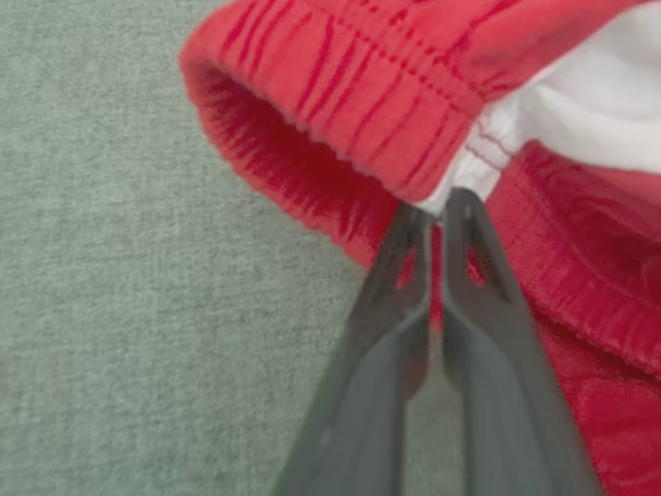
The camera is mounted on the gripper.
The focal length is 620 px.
[INFO] farther from lens, the spot at (461,144) or the spot at (145,413): The spot at (145,413).
[INFO] range to the spot at (89,239): 15 cm.
[INFO] the spot at (287,225) z distance from camera: 15 cm.
